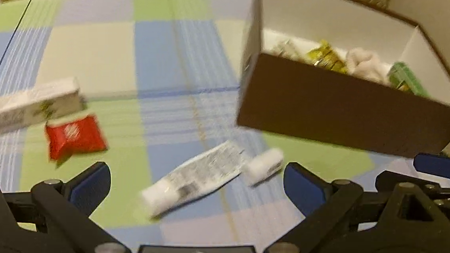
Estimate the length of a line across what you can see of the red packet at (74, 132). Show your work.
Actual size ~ 3.6 cm
Edges: (72, 121), (79, 153)
Size in pixels = sqrt((79 - 72)**2 + (153 - 121)**2) = 33 px
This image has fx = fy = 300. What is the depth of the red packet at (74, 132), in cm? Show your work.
Depth = focal length * actual size / size in pixels = 300 * 3.6 / 33 = 32.7 cm
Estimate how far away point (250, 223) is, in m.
0.284
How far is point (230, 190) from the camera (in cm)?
31.0
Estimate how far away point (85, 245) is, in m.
0.061
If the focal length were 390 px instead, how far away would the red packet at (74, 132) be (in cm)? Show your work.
Depth = focal length * actual size / size in pixels = 390 * 3.6 / 33 = 42.5 cm
